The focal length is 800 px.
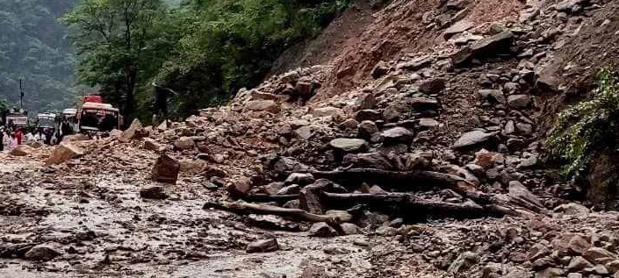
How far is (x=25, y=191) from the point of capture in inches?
454

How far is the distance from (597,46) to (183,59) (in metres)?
22.7

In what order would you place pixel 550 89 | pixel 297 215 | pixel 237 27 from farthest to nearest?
pixel 237 27 → pixel 550 89 → pixel 297 215

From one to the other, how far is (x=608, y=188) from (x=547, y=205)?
29.1 inches

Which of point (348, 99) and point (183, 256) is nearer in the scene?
point (183, 256)

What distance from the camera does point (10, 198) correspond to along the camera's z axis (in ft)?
35.6

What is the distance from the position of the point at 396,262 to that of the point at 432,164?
3.92 meters

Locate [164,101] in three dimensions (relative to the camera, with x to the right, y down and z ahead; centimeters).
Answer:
(-570, -147, 3085)

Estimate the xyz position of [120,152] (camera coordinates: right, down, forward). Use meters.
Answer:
(-3.86, 0.28, 16.01)

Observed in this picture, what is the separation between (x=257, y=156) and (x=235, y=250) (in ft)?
16.7

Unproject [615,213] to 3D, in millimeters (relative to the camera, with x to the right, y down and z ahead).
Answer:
(2678, 640, 7552)

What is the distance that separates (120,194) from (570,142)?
6442mm

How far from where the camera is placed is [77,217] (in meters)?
10.4

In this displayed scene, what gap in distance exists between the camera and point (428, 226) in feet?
30.9

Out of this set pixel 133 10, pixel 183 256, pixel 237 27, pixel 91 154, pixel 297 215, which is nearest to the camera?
pixel 183 256

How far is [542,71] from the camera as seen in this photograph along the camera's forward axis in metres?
13.0

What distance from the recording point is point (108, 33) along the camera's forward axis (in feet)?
155

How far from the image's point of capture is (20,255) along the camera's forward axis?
8367 mm

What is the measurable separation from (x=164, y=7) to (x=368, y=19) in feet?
88.6

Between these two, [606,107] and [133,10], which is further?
[133,10]

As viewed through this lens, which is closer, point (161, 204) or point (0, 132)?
point (161, 204)

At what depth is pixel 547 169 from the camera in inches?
440

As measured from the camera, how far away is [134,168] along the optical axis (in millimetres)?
14350
